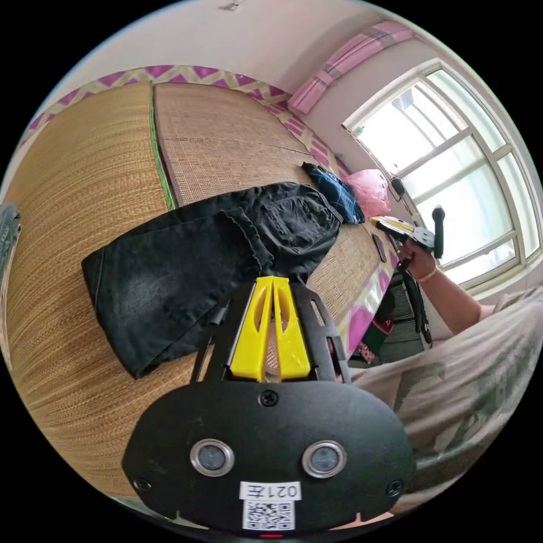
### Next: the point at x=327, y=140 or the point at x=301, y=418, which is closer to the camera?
The point at x=301, y=418.

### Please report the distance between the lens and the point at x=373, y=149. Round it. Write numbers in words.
Forty-one inches.

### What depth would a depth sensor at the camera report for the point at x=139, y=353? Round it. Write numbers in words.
Seven inches.

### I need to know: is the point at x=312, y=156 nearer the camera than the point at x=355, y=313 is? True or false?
False.

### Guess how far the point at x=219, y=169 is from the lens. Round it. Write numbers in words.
Sixteen inches.

